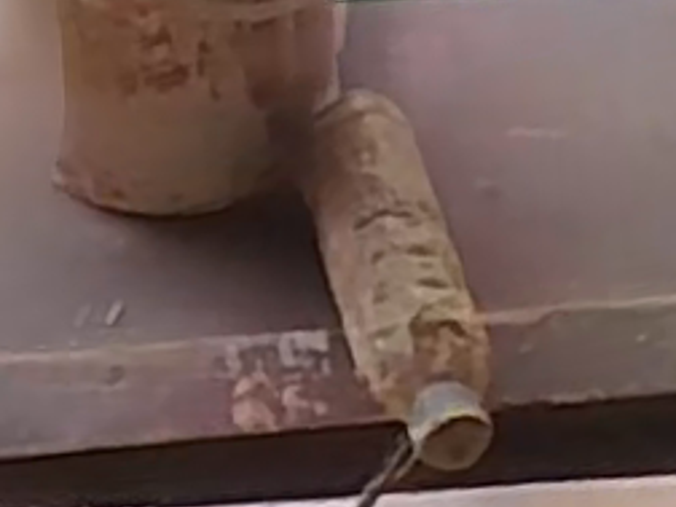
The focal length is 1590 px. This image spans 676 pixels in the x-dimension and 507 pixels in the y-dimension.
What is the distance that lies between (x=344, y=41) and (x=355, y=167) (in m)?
0.19

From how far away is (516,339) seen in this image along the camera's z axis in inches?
29.06

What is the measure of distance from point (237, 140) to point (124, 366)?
137 millimetres

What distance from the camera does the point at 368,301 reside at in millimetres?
695

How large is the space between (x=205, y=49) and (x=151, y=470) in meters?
0.22

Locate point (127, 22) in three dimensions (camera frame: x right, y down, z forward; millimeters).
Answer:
(-106, -117, 803)

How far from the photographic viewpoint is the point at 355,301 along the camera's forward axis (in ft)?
2.32

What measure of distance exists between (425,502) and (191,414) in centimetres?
11.6

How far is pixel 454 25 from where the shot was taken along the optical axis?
3.030 feet

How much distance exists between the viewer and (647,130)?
33.44 inches

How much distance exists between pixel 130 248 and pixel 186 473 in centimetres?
14.0

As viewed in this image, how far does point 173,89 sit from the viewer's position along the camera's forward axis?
2.644 feet

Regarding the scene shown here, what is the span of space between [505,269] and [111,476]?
224 mm

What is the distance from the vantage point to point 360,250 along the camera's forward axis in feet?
2.37

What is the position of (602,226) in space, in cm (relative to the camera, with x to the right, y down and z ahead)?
(13.6, -1.4, 81.6)

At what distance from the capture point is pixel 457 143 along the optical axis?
85.8 centimetres

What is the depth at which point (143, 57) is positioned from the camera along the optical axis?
80.5 centimetres

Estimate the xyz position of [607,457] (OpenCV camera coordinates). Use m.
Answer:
(0.123, 0.093, 0.731)
